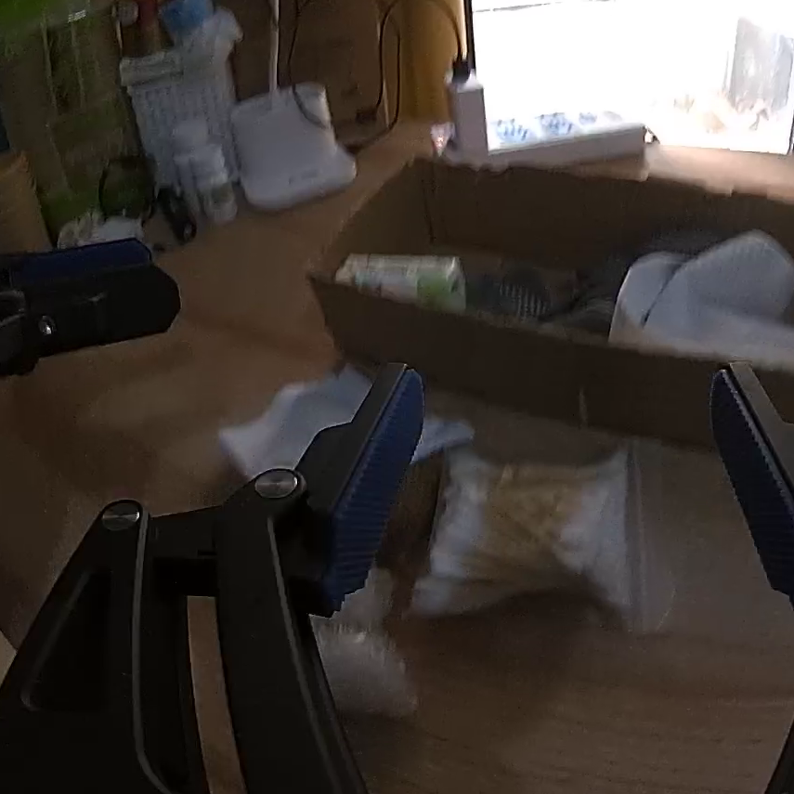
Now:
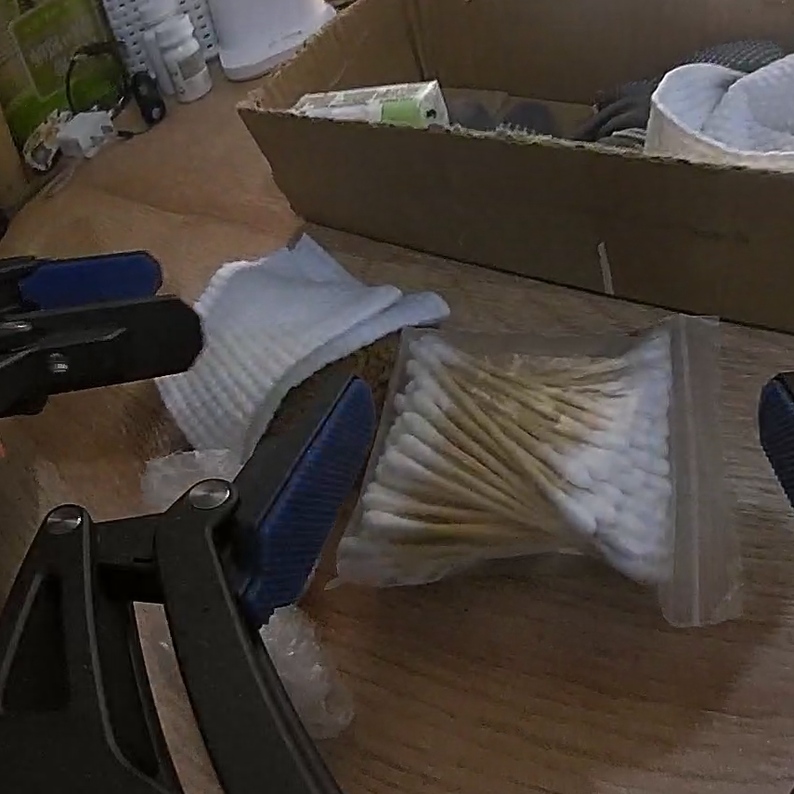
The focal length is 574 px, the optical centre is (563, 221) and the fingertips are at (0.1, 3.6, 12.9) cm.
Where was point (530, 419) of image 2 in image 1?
[536, 506]
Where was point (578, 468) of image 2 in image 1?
[569, 535]
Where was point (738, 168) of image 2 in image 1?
[671, 356]
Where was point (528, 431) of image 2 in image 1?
[535, 513]
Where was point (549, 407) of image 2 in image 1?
[548, 498]
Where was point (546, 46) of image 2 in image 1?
[536, 226]
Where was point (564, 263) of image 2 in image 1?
[553, 401]
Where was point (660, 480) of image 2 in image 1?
[620, 544]
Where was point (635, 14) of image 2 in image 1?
[608, 206]
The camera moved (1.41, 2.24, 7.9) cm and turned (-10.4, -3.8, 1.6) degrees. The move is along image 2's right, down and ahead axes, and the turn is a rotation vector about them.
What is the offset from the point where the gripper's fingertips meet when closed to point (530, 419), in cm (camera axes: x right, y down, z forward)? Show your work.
Match in image 1: (536, 506)
Lens distortion: noticeable, but triangulation still works here
With the camera's turn undone = (536, 506) rotated by (10.4, 3.8, -1.6) degrees = (581, 386)
Parallax in x = 581 − 530 = 51 px
Pixels from centre = 581 − 563 = 18 px
Depth = (focal length × move right − pixels from centre × move ahead) / parallax = (574 × 1.41 − 18 × 7.9) / 51 = (809.34 − 142.2) / 51 = 667.14 / 51 = 13.1 cm
Right of the camera ≈ -0.8 cm
Down from the camera ≈ 4.7 cm
Offset = (right, down, depth) − fingertips = (-0.8, 4.7, 13.1) − (0.1, 3.6, 12.9) = (-0.9, 1.1, 0.2) cm
Between the fingers? maybe
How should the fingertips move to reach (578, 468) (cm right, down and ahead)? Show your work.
Match in image 1: (569, 535)
Lens distortion: too large to triangulate
Estimated depth ≈ 11.7 cm
Right of the camera ≈ 0.3 cm
Down from the camera ≈ 5.4 cm
Offset = (right, down, depth) − fingertips = (0.3, 5.4, 11.7) − (0.1, 3.6, 12.9) = (0.2, 1.8, -1.2) cm
Between the fingers? maybe
